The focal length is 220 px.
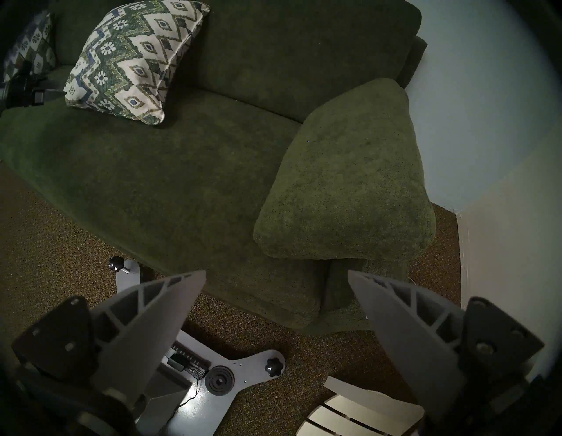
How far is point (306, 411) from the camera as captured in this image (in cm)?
71.6

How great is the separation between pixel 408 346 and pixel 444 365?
0.016 m

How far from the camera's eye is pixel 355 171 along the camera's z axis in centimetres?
31.1

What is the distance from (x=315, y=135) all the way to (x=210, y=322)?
79.3cm

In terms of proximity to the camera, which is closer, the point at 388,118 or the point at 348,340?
the point at 388,118

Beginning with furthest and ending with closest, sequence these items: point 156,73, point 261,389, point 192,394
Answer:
point 261,389 > point 192,394 > point 156,73

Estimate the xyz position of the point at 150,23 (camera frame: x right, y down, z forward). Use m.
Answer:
(-0.339, -0.515, 0.448)

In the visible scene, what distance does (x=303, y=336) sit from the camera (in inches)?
33.59

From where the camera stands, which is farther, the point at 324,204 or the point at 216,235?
the point at 216,235

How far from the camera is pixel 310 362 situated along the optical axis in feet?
2.650

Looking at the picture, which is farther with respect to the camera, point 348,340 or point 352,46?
point 348,340

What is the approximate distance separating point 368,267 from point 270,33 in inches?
26.45

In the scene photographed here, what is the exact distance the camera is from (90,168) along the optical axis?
1.595 feet

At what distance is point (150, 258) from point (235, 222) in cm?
22.3

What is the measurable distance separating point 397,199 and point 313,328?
0.355 m

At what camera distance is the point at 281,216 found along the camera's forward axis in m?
0.358

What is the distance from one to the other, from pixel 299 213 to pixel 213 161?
1.041ft

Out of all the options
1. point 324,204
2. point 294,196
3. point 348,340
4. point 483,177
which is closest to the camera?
point 324,204

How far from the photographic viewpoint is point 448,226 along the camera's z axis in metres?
1.269

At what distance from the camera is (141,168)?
503mm

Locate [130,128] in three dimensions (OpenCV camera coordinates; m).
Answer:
(-0.426, -0.255, 0.561)

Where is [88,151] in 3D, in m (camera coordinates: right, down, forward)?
(-0.522, -0.179, 0.506)

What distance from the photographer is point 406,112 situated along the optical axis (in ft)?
1.327
